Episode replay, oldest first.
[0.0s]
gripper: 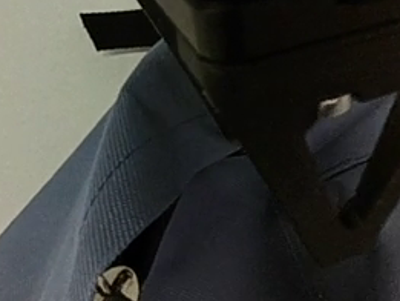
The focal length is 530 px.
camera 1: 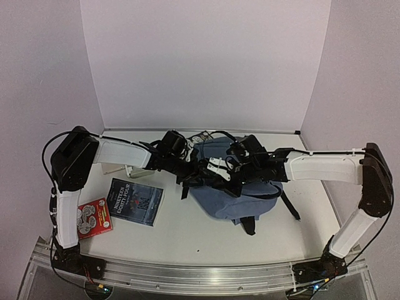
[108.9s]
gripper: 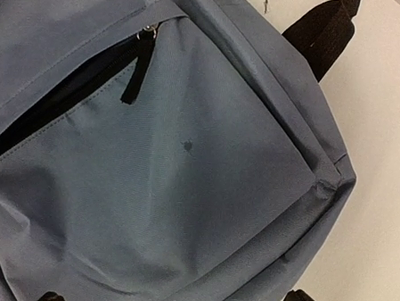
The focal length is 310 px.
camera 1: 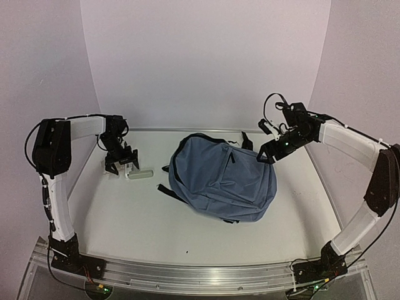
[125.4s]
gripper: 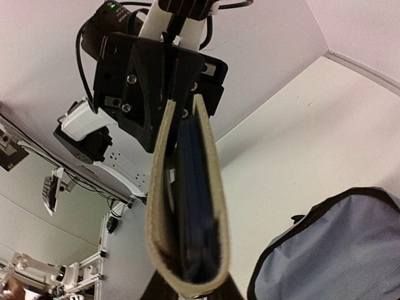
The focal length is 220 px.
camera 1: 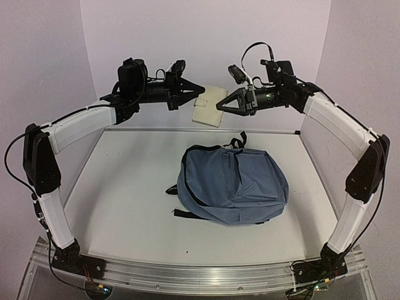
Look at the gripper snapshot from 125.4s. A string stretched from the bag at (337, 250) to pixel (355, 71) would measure 54.2 cm.
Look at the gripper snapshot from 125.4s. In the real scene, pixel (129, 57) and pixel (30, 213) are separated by 198.0 cm, point to point.
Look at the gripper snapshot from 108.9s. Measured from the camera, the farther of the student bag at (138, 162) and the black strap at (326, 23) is the black strap.
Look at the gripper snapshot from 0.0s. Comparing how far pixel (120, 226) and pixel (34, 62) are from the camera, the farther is pixel (34, 62).
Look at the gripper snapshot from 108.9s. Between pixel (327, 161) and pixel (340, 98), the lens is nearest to pixel (327, 161).
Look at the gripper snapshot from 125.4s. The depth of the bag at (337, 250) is 27.0 cm.
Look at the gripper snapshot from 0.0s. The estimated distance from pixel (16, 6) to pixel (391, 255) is 19.4 cm.
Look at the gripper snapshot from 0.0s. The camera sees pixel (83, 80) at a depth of 22.9 cm.
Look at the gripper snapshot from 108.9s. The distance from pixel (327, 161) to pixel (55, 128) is 20.0 cm.
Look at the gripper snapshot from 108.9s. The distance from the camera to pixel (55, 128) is 20.3 cm.
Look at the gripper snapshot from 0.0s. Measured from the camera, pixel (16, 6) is 22.4 cm away.
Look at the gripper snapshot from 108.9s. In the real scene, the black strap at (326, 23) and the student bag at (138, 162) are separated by 21.6 cm, point to point.
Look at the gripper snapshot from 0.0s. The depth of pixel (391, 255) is 20.1 cm.
